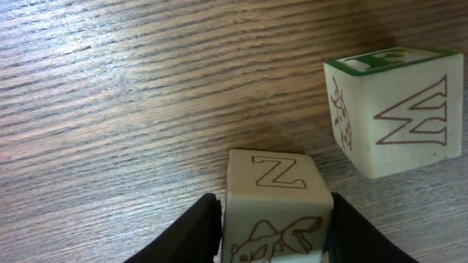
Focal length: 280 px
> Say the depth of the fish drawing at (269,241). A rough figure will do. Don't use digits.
Eight centimetres
